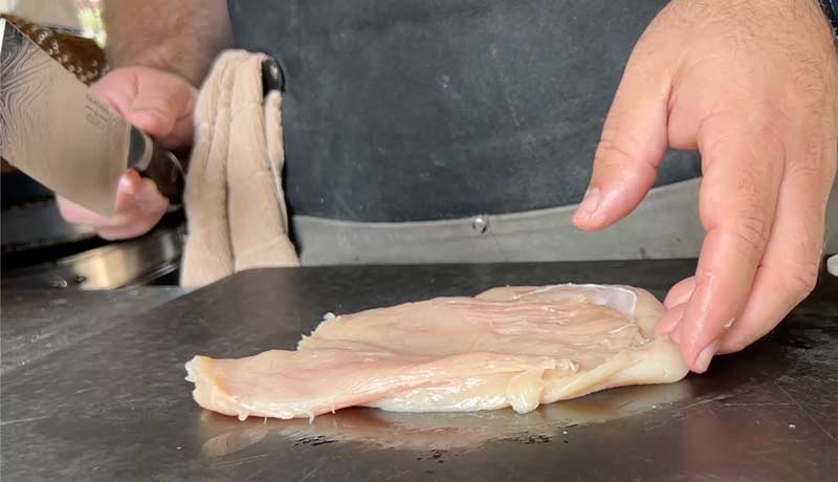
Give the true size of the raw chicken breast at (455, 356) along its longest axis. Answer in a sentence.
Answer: The longest measurement of the raw chicken breast at (455, 356) is around 7.3 in.
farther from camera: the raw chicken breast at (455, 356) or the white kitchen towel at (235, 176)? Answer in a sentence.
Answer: Between the raw chicken breast at (455, 356) and the white kitchen towel at (235, 176), the more distant from the lens is the white kitchen towel.
